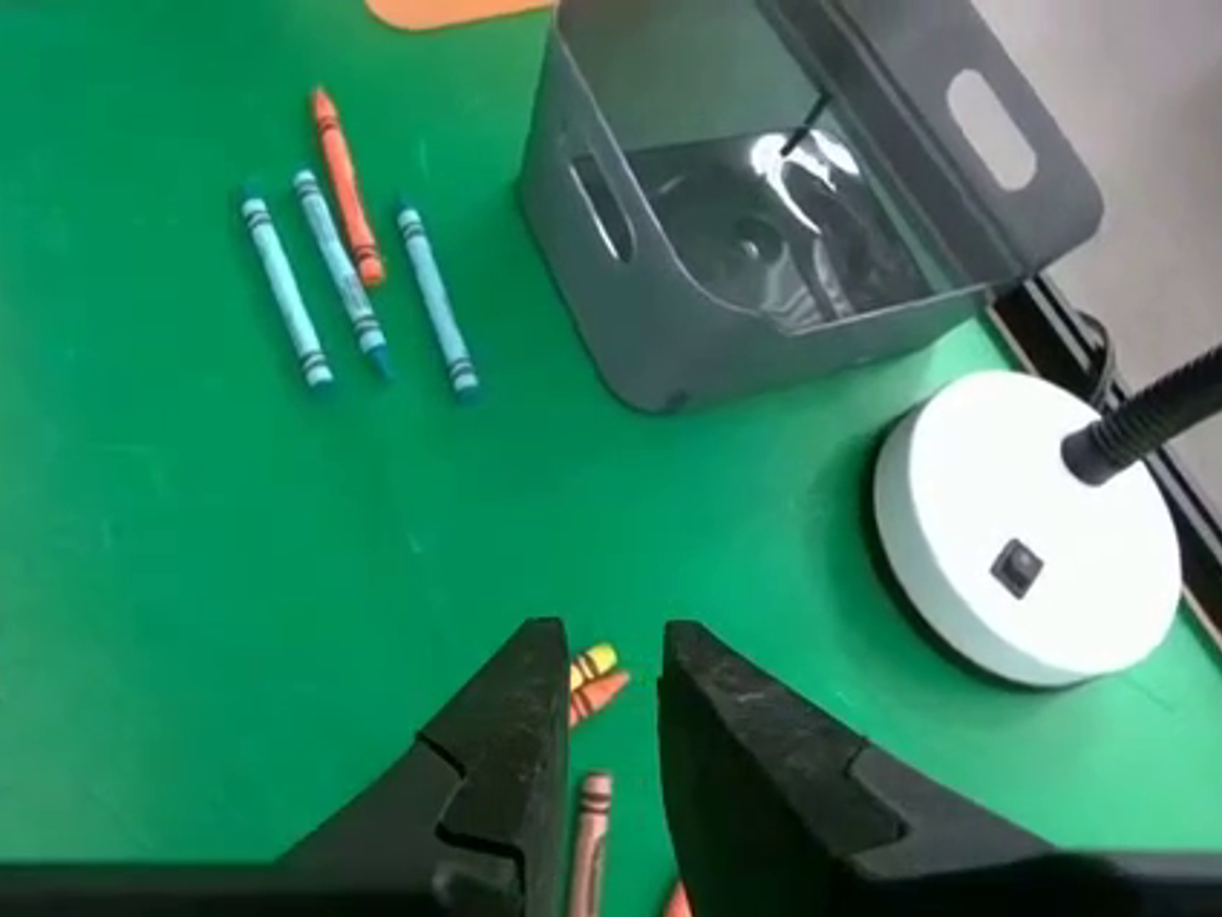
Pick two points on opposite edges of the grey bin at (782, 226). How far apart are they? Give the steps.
Physical size ≈ 22.0 cm
Edge pixels: (523, 206), (1102, 206)
Size in pixels = 1102 − 523 = 579 px
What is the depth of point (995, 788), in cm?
33.8
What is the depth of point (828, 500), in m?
0.368
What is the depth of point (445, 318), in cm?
34.1
